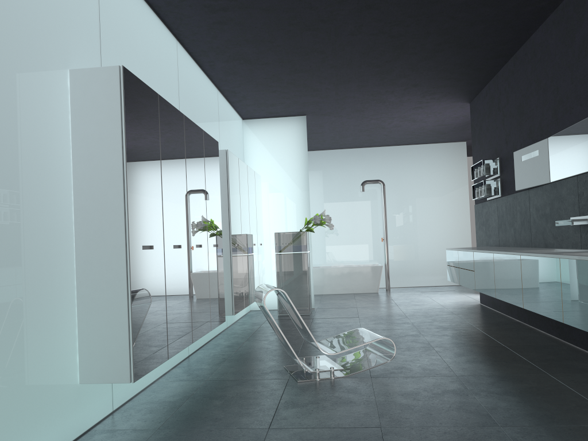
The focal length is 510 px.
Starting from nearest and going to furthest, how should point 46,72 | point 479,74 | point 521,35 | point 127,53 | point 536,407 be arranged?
point 46,72
point 536,407
point 127,53
point 521,35
point 479,74

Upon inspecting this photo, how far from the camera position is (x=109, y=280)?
3541mm

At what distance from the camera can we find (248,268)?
25.8 feet

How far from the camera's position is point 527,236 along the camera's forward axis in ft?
22.6

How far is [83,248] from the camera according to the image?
3565 millimetres

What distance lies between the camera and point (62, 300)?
339 cm

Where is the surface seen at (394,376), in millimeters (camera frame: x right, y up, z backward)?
(932, -1344, -4708)

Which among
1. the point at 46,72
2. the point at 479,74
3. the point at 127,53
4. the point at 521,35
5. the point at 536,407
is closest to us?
the point at 46,72

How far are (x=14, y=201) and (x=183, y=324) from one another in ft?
6.77

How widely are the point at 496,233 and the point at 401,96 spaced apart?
2880mm

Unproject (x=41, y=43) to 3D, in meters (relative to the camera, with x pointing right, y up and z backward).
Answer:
(-1.63, 1.21, -3.28)

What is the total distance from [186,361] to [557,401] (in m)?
3.73

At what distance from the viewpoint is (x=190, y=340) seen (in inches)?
189

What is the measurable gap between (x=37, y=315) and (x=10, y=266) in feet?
1.28

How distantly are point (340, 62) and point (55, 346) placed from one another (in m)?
5.41

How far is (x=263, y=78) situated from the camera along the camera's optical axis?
7.68 meters

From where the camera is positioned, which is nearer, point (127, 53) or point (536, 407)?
point (536, 407)

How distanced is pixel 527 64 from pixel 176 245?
5161mm

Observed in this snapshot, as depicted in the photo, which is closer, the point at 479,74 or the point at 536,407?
the point at 536,407

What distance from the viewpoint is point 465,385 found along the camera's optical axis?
4.34 metres

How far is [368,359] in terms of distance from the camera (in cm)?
508

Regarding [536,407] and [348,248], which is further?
[348,248]

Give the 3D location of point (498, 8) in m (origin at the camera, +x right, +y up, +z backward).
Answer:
(2.28, 2.48, -5.67)
